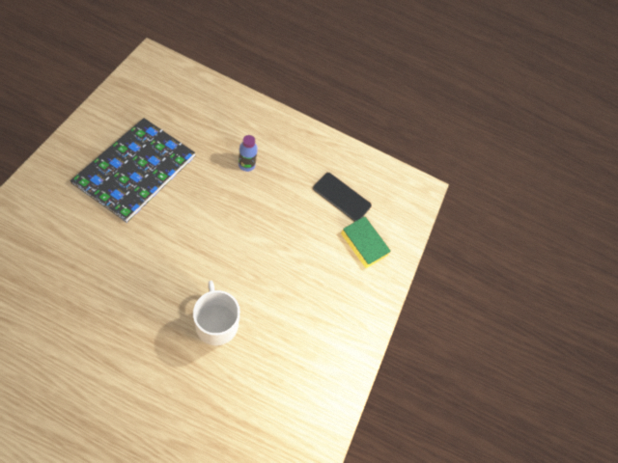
### how far is the book at (x=133, y=169) from the sponge at (x=365, y=242) in real life
In centimeters, please.
About 58.6 centimeters

### How far into the scene is the sponge at (x=365, y=242), counting from the camera? In centimeters, please.
About 114.2 centimeters

### What's the straight distance from the phone at (x=342, y=197) over to the spot at pixel (x=73, y=87)? In centimeters, please.
About 174.7 centimeters

